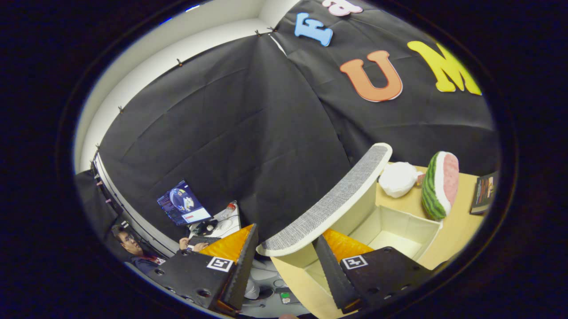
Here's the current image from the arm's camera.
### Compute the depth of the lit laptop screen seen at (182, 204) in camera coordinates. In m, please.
0.74 m.

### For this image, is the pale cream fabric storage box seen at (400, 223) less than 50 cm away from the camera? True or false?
True.

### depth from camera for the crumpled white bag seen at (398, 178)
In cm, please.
40 cm.

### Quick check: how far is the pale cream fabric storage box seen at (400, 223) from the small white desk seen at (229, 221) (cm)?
97 cm.

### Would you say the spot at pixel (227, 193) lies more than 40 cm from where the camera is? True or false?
True.

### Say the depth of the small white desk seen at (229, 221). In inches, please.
33 in.

